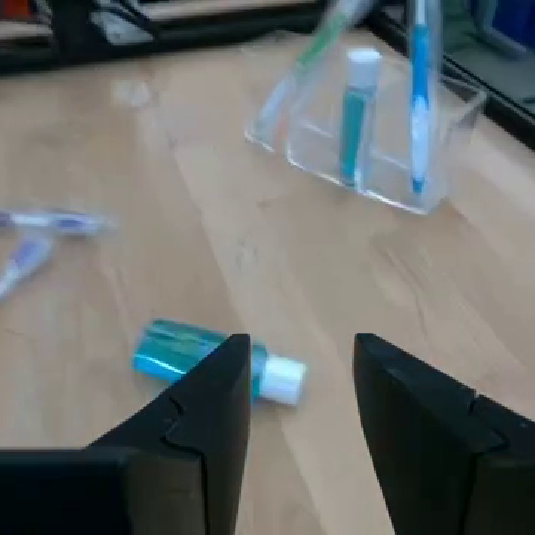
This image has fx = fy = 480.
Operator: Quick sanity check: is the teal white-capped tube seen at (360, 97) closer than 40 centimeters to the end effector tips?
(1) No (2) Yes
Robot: (2)
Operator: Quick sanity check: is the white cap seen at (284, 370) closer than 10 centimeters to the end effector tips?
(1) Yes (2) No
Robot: (2)
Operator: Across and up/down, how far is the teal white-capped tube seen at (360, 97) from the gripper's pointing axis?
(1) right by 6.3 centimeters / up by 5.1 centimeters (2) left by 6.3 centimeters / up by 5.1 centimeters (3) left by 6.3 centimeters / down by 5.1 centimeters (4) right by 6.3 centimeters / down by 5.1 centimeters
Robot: (1)
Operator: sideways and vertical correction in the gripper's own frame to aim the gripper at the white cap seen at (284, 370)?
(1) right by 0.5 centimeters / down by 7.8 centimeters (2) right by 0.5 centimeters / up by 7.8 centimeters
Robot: (1)
